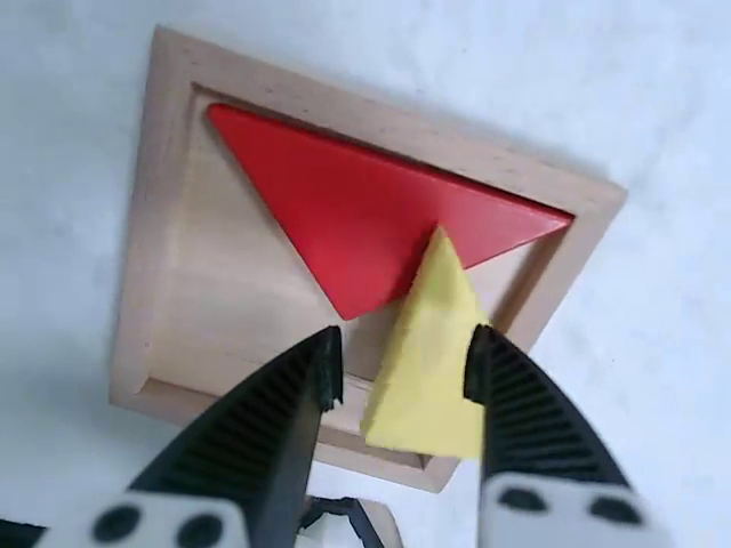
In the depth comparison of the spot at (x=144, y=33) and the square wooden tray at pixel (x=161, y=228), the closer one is the spot at (x=144, y=33).
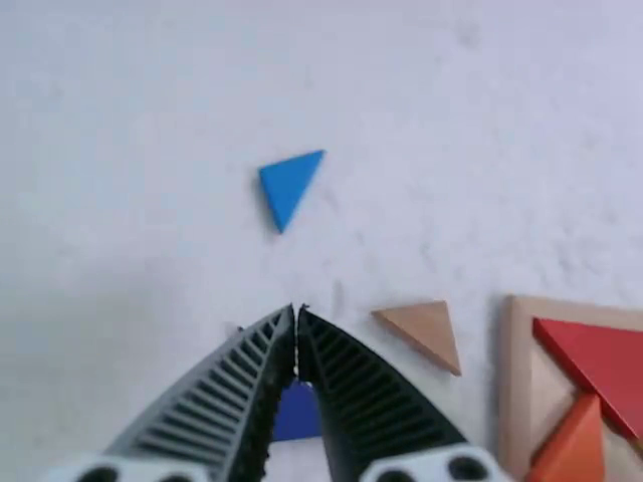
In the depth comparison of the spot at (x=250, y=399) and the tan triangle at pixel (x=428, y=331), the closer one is the spot at (x=250, y=399).
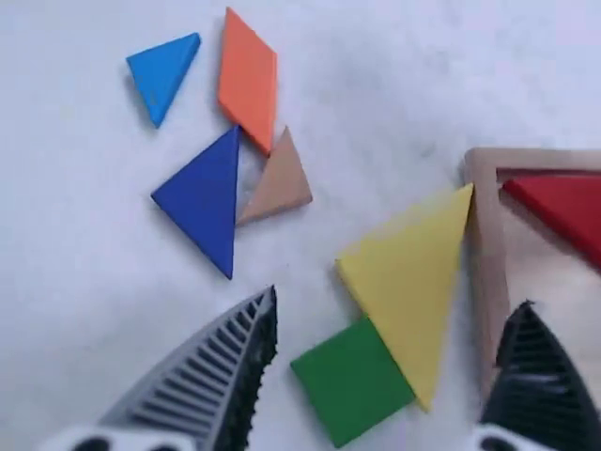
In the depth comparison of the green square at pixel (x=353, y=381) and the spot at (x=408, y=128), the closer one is the green square at pixel (x=353, y=381).
